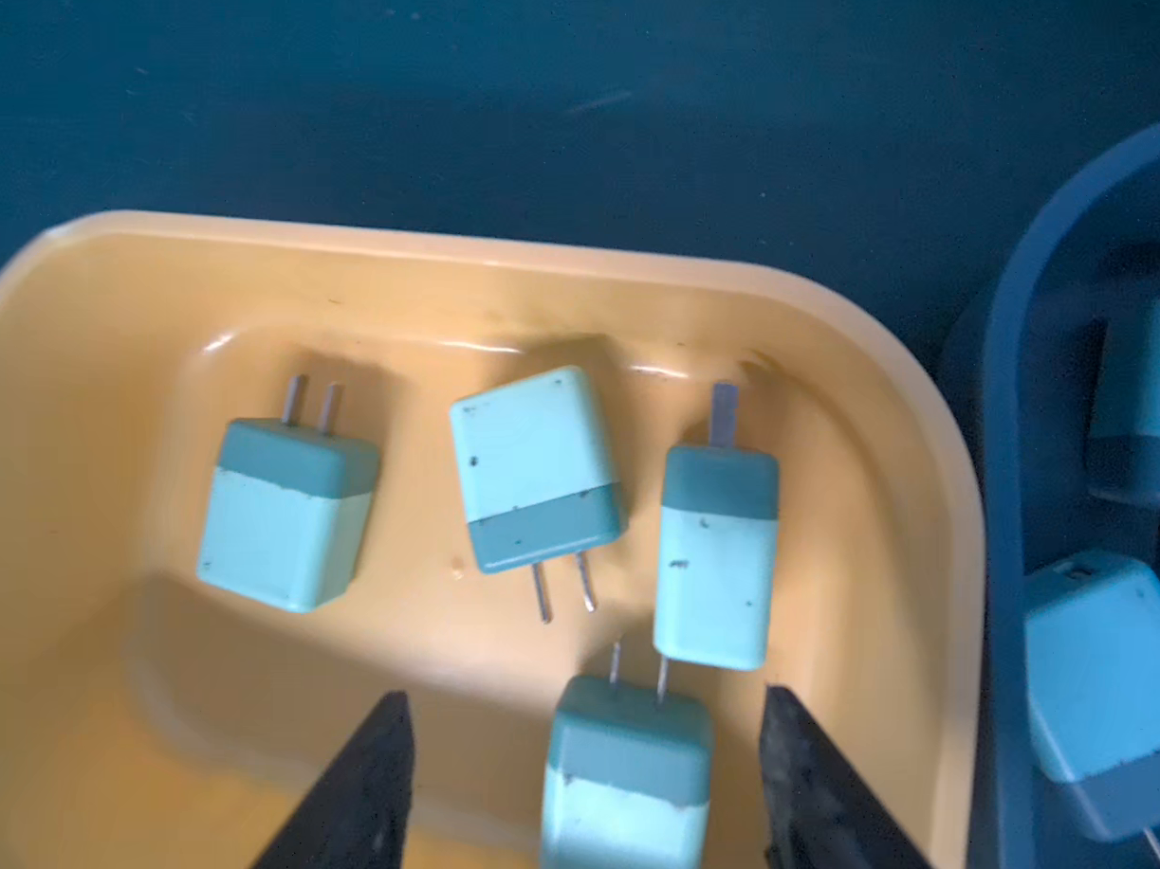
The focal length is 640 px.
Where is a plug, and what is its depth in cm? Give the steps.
Pixel: (292, 477)
Edge pixels: (215, 474), (368, 510)
Apparent span = √((368 − 215)² + (510 − 474)²) = 157 px
Physical span ≈ 4.5 cm
Distance from the camera = focal length × physical span / apparent span = 640 × 4.5 / 157 = 18.3 cm
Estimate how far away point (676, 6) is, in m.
0.206
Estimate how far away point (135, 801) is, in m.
0.183
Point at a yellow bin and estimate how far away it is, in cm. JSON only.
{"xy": [121, 714], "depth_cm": 20.2}
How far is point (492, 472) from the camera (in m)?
0.173
